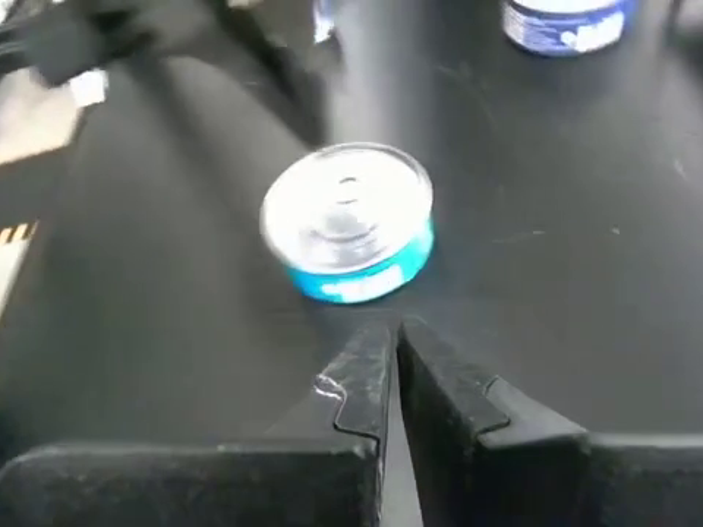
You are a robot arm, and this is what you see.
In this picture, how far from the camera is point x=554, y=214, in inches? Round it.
10 in
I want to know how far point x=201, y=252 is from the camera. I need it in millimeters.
288 mm
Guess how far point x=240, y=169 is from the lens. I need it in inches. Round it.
13 in
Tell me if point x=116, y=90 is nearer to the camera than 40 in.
yes
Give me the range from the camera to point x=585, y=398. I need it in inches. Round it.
8 in
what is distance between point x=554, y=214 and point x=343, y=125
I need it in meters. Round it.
0.15 m
